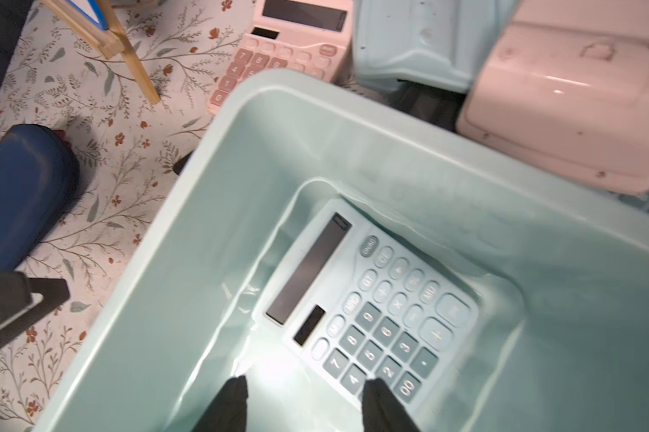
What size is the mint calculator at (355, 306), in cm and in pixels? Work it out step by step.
Actual size ≈ 14.9 cm
Edges: (285, 254), (443, 373)
Apparent size = sqrt((443 - 285)^2 + (373 - 254)^2) = 198 px
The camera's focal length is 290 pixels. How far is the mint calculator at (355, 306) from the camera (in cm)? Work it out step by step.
Depth = focal length * actual size / apparent size = 290 * 14.9 / 198 = 21.8 cm
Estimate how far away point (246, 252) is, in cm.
22.2
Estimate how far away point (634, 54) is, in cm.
16.9
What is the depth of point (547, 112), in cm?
18.3
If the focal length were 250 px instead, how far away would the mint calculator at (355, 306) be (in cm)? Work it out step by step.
Depth = focal length * actual size / apparent size = 250 * 14.9 / 198 = 18.8 cm
